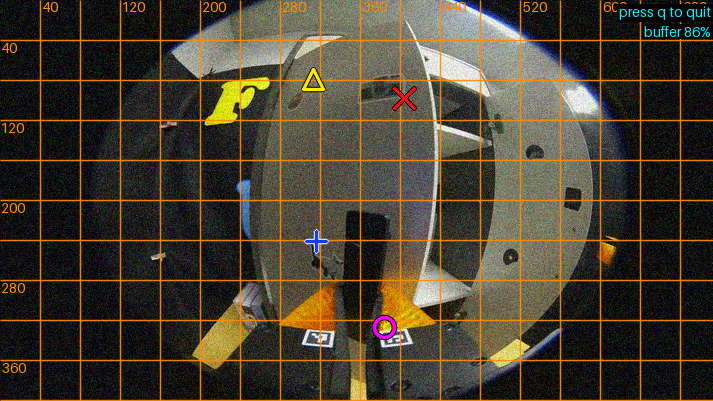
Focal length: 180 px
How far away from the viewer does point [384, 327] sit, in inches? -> 2.8 inches
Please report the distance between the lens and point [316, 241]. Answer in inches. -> 7.4 inches
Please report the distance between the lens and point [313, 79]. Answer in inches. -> 7.2 inches
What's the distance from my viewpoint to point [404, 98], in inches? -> 4.9 inches
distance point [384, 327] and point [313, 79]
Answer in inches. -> 11.7 inches
